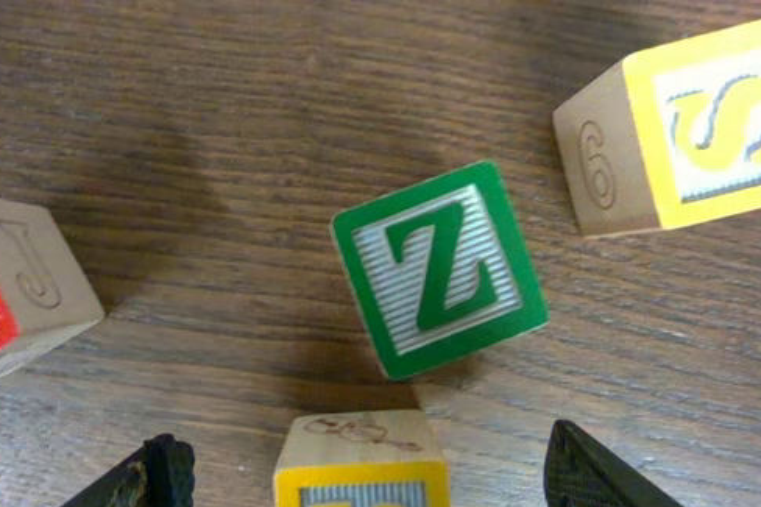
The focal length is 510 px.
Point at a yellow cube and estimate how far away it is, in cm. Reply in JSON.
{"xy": [691, 134], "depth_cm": 8.6}
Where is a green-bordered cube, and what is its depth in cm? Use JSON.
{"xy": [446, 289], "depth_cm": 8.8}
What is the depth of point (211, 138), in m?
0.12
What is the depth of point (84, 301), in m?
0.11
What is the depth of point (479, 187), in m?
0.09
